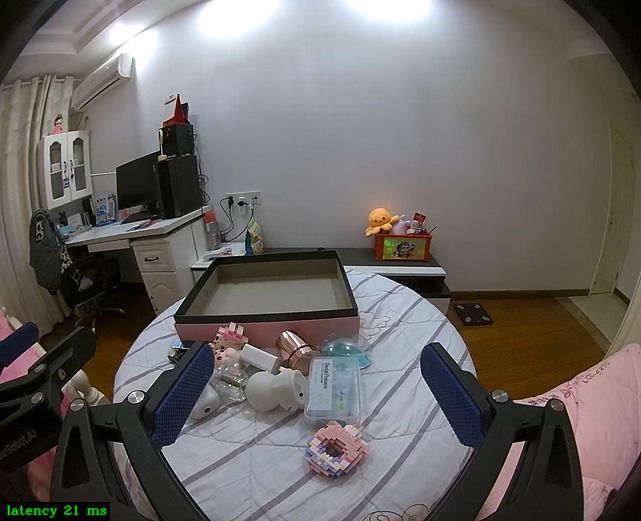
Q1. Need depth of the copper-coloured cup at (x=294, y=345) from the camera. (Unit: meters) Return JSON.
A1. {"estimate_m": 0.30}

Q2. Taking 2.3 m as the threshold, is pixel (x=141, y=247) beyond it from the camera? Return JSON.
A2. {"estimate": false}

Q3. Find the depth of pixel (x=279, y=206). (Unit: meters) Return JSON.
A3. {"estimate_m": 1.54}

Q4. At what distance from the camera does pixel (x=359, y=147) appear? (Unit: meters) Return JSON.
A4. {"estimate_m": 1.34}

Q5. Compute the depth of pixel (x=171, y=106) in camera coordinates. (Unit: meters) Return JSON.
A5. {"estimate_m": 1.05}

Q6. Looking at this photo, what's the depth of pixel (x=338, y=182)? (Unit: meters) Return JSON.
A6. {"estimate_m": 1.44}

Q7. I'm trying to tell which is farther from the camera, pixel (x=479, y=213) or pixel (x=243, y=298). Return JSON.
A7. {"estimate": "pixel (x=479, y=213)"}

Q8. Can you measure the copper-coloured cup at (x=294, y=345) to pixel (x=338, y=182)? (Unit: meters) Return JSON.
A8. {"estimate_m": 1.32}

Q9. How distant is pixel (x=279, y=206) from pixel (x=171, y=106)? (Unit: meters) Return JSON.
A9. {"estimate_m": 1.01}

